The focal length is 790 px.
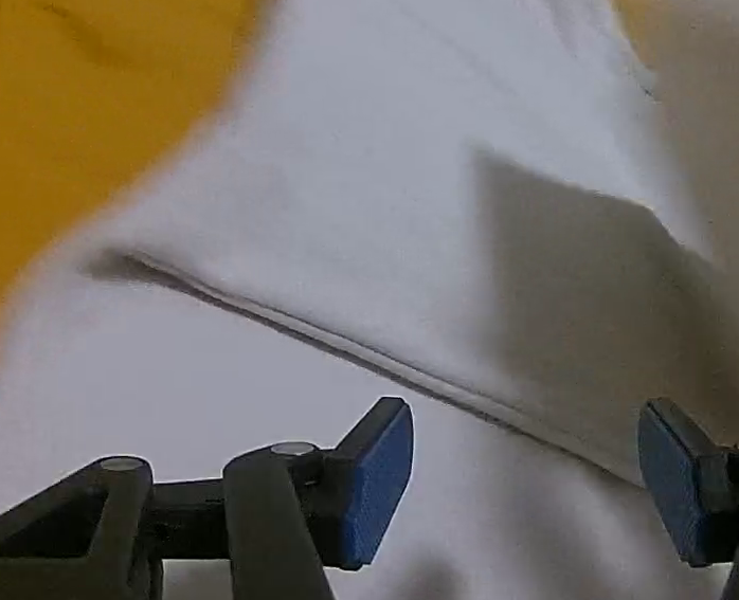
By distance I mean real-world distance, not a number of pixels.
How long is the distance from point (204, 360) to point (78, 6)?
116 millimetres

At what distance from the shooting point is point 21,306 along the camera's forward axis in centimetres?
18.2

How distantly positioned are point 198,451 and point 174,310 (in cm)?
3.9

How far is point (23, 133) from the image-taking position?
19.9cm

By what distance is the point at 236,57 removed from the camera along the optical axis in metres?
0.260

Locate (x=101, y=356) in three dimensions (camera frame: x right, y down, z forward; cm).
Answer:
(-6.8, 1.5, 19.1)

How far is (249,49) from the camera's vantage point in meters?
0.265

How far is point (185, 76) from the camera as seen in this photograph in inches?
9.59

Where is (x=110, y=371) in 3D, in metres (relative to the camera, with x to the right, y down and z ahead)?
(-0.065, 0.019, 0.191)

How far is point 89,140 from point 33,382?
0.237 feet

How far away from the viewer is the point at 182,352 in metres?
0.207

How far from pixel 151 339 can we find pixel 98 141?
58 mm

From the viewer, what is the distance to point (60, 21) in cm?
21.8

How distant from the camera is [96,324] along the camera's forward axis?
7.63 inches

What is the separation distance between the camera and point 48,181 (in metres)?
0.199

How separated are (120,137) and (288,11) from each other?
98 millimetres

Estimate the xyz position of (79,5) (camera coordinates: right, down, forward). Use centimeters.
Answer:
(-9.4, -8.8, 22.5)
